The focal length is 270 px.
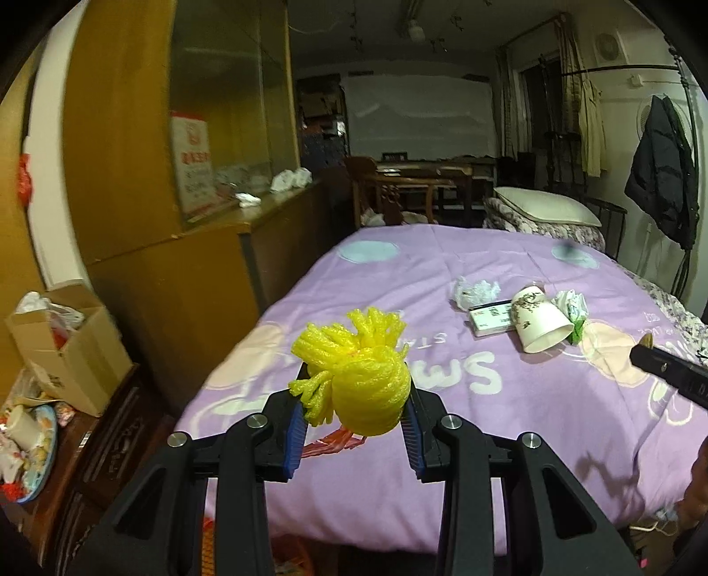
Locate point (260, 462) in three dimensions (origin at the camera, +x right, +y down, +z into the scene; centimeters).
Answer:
(-2.5, 4.4, 6.1)

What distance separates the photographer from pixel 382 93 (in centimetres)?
266.4

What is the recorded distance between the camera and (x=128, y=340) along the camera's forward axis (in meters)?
0.560

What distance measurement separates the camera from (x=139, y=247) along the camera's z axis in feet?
1.426

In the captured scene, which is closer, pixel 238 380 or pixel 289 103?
pixel 238 380

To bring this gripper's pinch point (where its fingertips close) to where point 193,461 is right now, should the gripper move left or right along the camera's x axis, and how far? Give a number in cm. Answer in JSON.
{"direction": "left", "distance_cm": 4.6}

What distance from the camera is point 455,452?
0.203ft

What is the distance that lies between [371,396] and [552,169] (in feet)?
8.396

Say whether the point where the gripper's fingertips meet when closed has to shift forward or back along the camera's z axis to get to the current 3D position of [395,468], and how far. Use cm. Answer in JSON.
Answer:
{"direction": "forward", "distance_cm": 8.7}

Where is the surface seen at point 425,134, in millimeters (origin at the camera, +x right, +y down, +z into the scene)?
(875, -2064, 2853)

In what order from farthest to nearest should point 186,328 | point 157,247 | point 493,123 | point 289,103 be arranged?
1. point 493,123
2. point 289,103
3. point 186,328
4. point 157,247

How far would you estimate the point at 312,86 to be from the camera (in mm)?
2731

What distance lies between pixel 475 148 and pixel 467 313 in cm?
343.2

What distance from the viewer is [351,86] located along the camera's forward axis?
2.660 m

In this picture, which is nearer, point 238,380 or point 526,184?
point 238,380

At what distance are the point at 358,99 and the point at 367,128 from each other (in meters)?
0.433

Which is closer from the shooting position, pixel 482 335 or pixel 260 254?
pixel 482 335

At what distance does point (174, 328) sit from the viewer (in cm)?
53.3

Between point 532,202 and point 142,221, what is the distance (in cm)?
170.8

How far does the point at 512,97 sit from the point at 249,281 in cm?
349.9

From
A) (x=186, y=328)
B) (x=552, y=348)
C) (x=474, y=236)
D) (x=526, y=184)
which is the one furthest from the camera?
(x=526, y=184)

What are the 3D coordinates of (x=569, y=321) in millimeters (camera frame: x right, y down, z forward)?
(299, 30, 294)

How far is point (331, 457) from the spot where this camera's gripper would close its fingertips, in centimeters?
15.7

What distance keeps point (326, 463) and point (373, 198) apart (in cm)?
137.9

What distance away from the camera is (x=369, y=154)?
3.051m

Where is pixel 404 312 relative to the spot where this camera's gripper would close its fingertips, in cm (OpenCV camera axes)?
(7.9, -1.6, 29.9)

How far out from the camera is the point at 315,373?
0.099 metres
